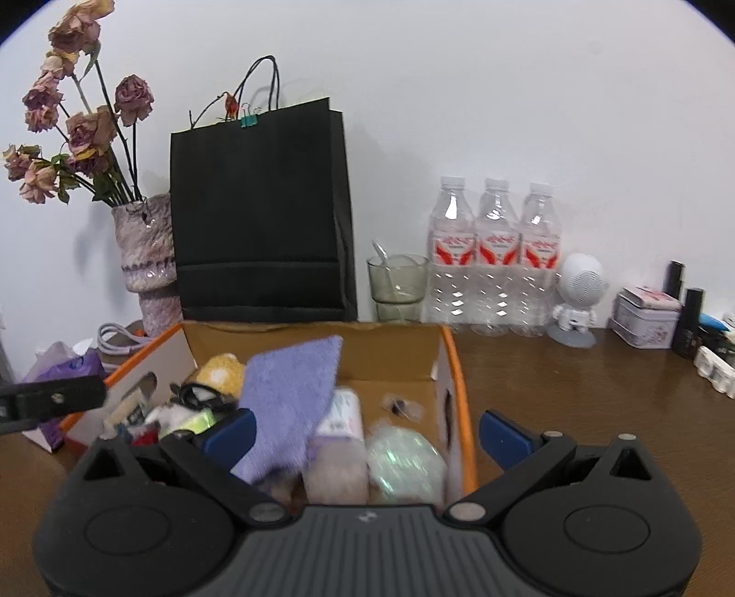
1. I need to know if the brown wooden desk at [574, 381] is closer than 90 centimetres to the camera. True or false?
True.
2. How far away from the viewer does point [448, 340] sit?
32.0 centimetres, roughly.
3. Distance of point [218, 307] from camera < 30 centimetres? True or false?
False.
4. Length of the straight line joining the brown wooden desk at [574, 381] and point [207, 475]?
Close to 41.8 centimetres.
5. Depth estimate for point [207, 475], please.
6.5 centimetres, roughly.
